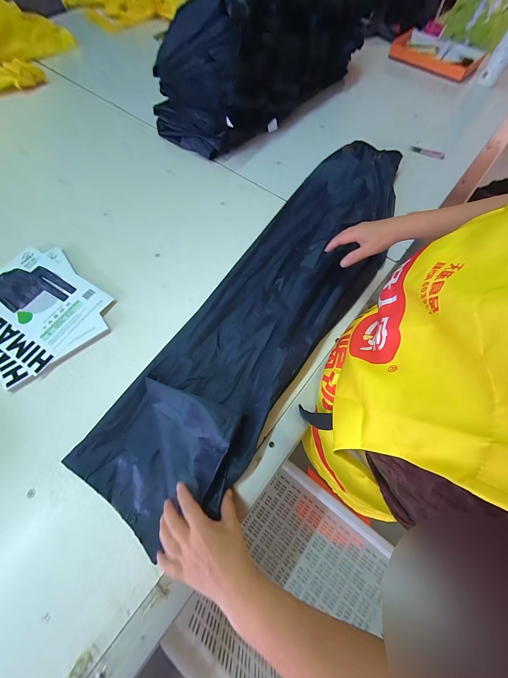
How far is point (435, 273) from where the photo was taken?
207 millimetres

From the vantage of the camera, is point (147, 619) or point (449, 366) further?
point (147, 619)

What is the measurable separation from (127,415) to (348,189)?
0.744m

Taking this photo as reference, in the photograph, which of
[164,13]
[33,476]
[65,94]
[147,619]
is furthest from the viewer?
[164,13]

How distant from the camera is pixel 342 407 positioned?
0.270m

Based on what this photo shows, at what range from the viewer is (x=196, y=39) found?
54.1 cm

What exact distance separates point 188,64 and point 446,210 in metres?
0.716

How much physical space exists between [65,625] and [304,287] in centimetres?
66.7

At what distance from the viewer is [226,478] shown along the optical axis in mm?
361

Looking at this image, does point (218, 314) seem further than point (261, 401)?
Yes

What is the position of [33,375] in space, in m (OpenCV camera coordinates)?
(-0.429, 0.070, 0.443)

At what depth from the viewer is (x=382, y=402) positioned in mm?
200

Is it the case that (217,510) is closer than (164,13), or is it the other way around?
(217,510)

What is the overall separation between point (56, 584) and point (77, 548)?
0.048m

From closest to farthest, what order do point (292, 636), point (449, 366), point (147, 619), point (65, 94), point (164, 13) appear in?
point (449, 366)
point (292, 636)
point (147, 619)
point (65, 94)
point (164, 13)

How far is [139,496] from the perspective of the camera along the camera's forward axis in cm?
37.4

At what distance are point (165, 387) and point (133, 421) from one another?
3.38 inches

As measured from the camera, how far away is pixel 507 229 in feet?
0.604

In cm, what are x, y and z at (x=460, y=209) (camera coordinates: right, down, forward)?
(32.5, -20.3, 35.7)

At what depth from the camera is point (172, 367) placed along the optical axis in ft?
1.443

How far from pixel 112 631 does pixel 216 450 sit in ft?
0.917

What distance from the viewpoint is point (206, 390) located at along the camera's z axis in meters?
0.435

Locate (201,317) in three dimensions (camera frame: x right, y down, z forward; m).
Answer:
(-0.113, -0.045, 0.486)
